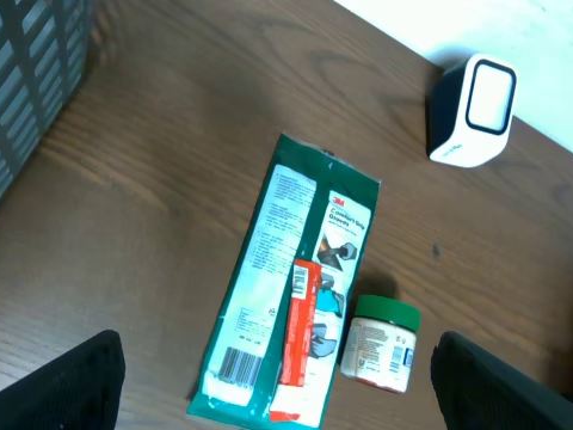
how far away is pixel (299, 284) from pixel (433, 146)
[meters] It comes to 0.269 meters.
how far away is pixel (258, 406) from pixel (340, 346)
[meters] It comes to 0.109 meters.
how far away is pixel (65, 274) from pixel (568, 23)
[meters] It comes to 0.610 meters.
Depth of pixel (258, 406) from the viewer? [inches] 14.3 inches, roughly.
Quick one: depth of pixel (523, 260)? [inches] Close to 22.1 inches.
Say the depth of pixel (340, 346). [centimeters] 42.0 centimeters from the camera.
